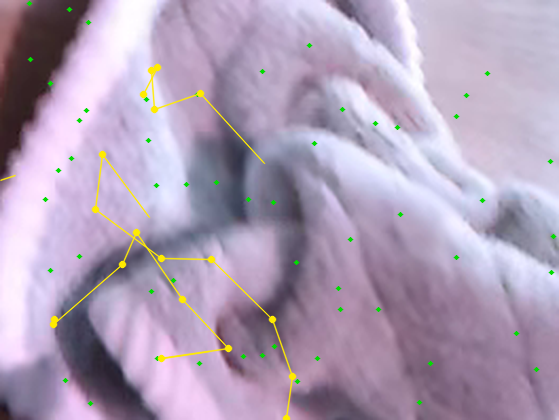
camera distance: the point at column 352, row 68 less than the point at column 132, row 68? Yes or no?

no

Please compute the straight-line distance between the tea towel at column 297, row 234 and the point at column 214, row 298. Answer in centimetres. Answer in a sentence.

It's about 2.1 centimeters.

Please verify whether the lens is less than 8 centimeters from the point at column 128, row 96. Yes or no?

no

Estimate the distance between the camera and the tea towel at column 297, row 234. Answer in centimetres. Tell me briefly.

Roughly 18.8 centimeters.

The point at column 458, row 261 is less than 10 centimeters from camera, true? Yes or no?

no

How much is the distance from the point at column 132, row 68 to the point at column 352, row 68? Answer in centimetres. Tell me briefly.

About 6.2 centimeters apart.

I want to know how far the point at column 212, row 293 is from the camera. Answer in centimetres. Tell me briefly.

About 18.4 centimeters.

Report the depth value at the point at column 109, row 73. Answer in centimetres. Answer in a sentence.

That's 19.4 centimeters.

